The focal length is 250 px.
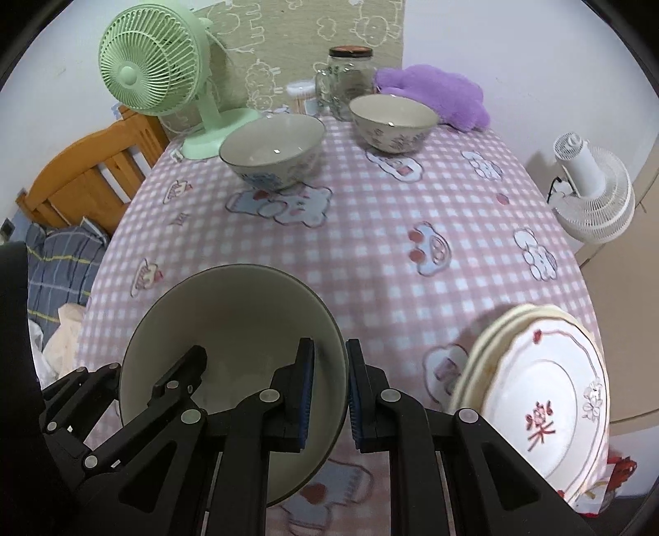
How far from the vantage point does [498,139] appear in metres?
0.367

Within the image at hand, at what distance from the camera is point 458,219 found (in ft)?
0.875

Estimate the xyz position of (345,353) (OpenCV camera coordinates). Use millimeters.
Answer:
(7, 28, 98)

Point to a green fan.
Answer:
[153,66]

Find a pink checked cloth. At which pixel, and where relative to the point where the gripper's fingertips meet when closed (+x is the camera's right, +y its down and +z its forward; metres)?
(371, 231), offset (0.045, -0.091, 0.134)

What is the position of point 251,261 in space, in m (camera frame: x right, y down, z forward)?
(-0.079, -0.022, 0.253)

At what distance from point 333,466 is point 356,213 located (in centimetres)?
25.0

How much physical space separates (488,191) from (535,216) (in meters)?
0.084

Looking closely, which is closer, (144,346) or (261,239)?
(144,346)

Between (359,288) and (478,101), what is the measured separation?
44.8 cm

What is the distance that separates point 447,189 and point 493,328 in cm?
20.4

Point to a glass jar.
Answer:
(348, 78)

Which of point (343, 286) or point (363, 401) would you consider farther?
point (343, 286)

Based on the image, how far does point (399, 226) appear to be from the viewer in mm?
265

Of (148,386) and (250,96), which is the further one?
(250,96)

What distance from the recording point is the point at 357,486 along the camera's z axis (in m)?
0.151

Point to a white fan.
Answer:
(593, 194)

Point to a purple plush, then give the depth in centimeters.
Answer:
[437,95], 32.9 centimeters

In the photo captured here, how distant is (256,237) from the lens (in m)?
0.268

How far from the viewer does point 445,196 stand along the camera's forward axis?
0.939 ft

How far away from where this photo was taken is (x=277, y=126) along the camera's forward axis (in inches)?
11.22

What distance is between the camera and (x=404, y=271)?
23.8cm
